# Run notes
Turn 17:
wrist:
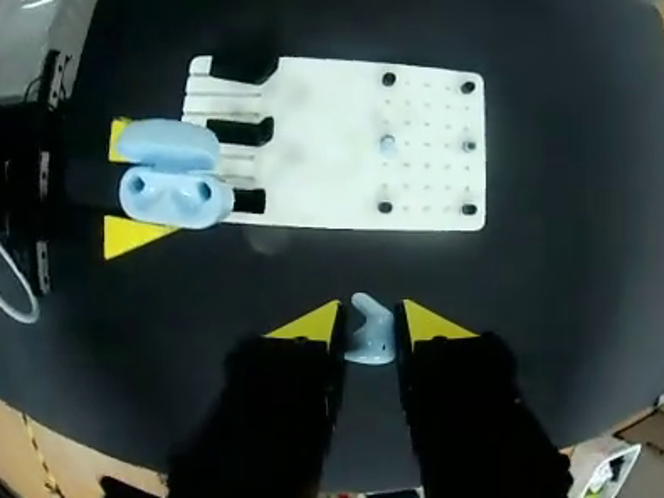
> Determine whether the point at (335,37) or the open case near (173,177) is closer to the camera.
the open case near (173,177)
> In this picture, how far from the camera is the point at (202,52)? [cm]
around 30.6 cm
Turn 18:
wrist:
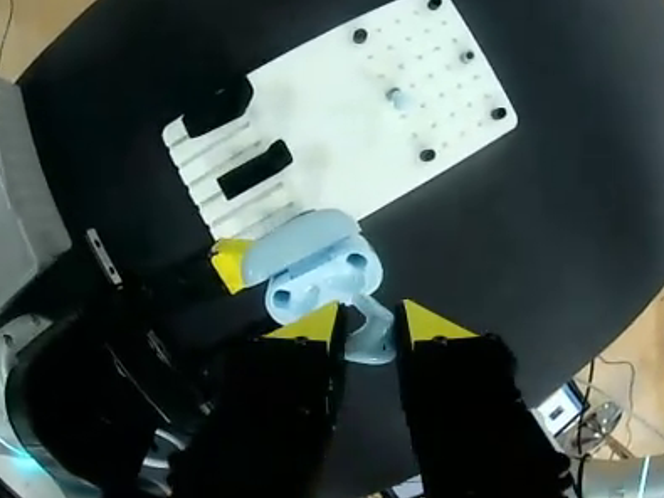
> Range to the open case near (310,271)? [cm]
around 13.6 cm
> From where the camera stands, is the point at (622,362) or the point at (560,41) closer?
the point at (560,41)
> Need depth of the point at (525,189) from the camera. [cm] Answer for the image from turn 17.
around 32.3 cm
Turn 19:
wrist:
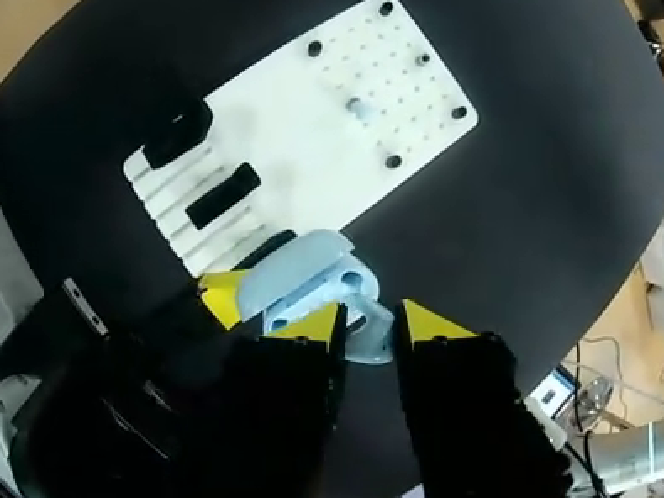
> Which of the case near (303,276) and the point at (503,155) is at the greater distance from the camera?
the point at (503,155)
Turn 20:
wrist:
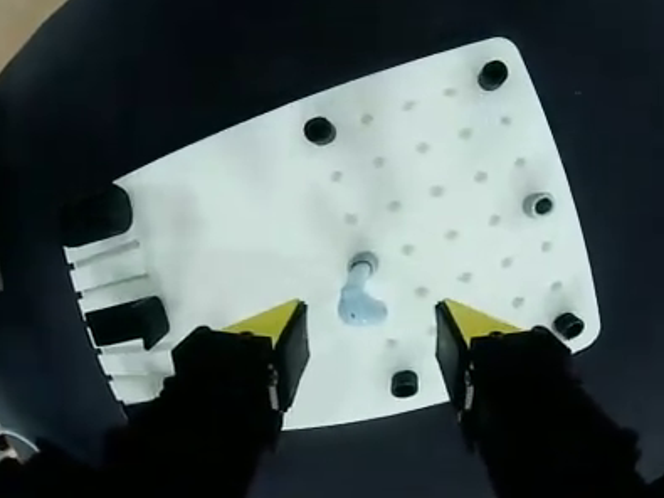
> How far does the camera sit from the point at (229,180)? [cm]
around 16.4 cm
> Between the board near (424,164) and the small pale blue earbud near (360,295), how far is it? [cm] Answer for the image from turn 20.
around 6.3 cm
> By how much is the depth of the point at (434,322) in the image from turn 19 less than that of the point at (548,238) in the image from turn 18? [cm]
21.9 cm
